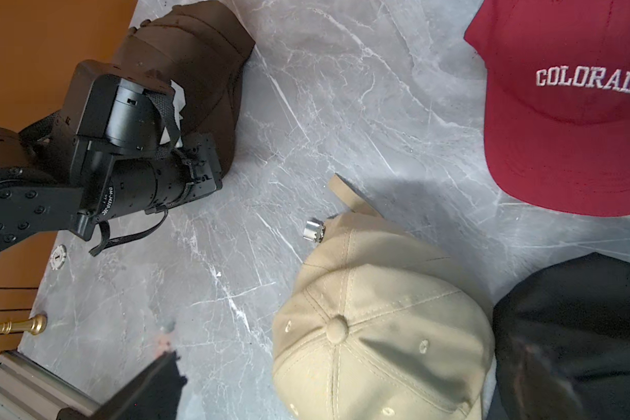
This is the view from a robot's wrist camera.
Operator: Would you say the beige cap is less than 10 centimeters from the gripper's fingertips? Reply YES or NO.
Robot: NO.
